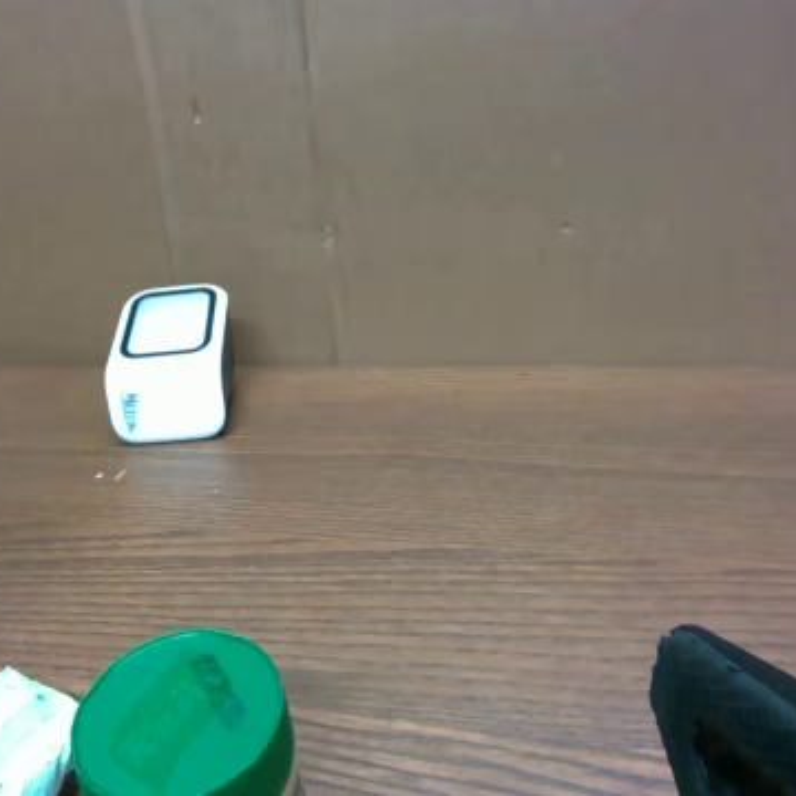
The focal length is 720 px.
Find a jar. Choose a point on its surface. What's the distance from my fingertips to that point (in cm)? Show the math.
Where the fingertips would meet: at (313, 659), depth ≈ 9.5 cm
Jar: at (180, 730), depth ≈ 21.2 cm
Forward = object depth − fingertip depth = 21.2 − 9.5 = 11.7 cm
Right of the fingertips ≈ -4.0 cm
Down from the fingertips ≈ 6.5 cm
Total distance = √(forward² + right² + down²) = √(11.7² + (-4.0)² + 6.5²) = 14.0 cm
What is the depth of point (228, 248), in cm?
64.0
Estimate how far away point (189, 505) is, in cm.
47.2
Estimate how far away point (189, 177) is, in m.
0.621
